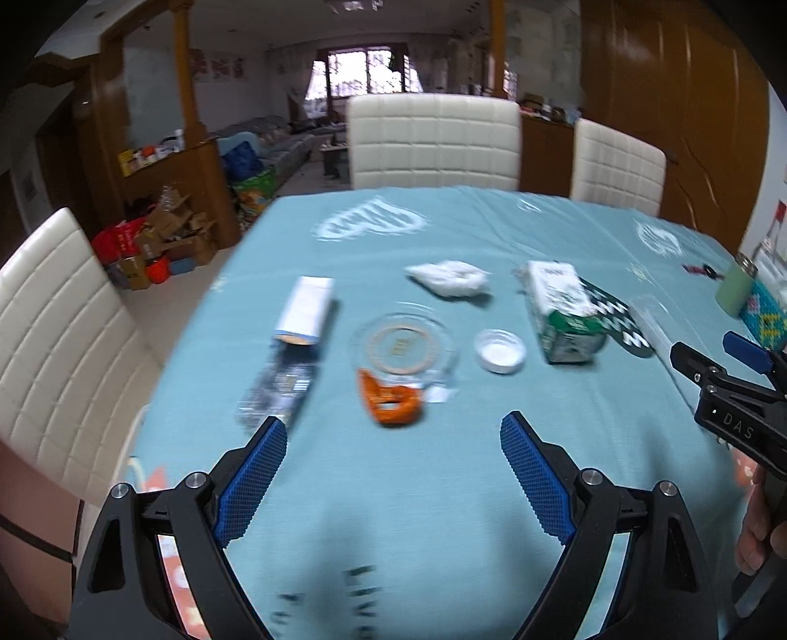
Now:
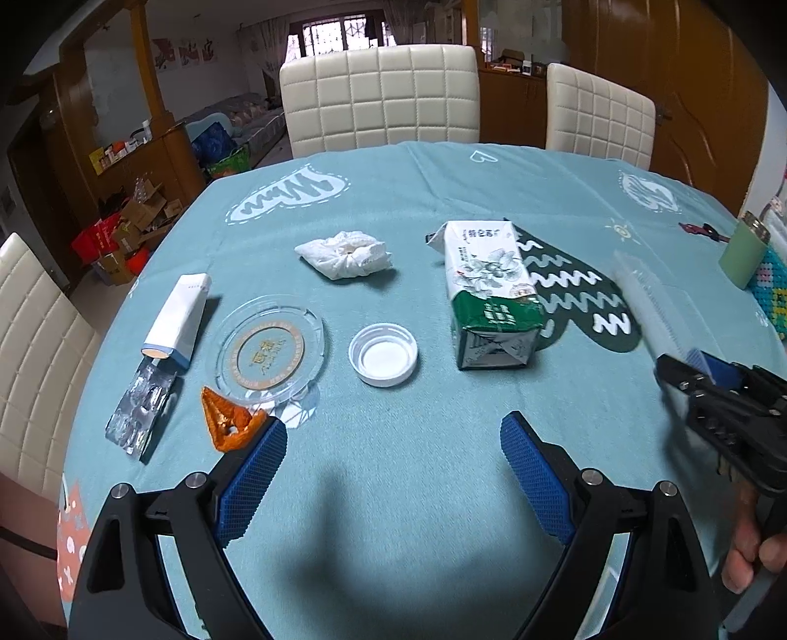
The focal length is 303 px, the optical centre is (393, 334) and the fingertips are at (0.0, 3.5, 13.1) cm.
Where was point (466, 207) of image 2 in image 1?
[528, 250]
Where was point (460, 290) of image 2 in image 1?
[552, 308]
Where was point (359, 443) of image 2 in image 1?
[494, 411]
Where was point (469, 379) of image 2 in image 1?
[554, 370]
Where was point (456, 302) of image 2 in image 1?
[552, 316]
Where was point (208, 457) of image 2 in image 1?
[364, 429]
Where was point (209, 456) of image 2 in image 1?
[365, 428]
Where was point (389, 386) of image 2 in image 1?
[507, 373]
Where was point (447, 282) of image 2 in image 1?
[537, 304]
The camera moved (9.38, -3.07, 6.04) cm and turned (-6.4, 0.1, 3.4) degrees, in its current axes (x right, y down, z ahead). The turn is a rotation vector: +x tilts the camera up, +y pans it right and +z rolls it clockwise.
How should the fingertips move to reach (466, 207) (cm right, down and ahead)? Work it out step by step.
Match in image 1: (528, 250)
Lens distortion: too large to triangulate
Estimated depth ≈ 29.4 cm
Right of the camera ≈ 7.6 cm
Down from the camera ≈ -13.5 cm
Offset = (right, down, depth) − fingertips = (7.6, -13.5, 29.4) − (0.0, 3.5, 13.1) = (7.6, -17.0, 16.3) cm
Between the fingers? no
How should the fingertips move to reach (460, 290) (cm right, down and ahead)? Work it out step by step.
Match in image 1: (552, 308)
Lens distortion: too large to triangulate
Estimated depth ≈ 16.5 cm
Right of the camera = (x − centre x) × depth / focal length = (460 − 393) × 16.5 / 303 = 3.6 cm
Down from the camera = (y − centre y) × depth / focal length = (290 − 334) × 16.5 / 303 = -2.4 cm
Offset = (right, down, depth) − fingertips = (3.6, -2.4, 16.5) − (0.0, 3.5, 13.1) = (3.6, -5.9, 3.4) cm
Between the fingers? no
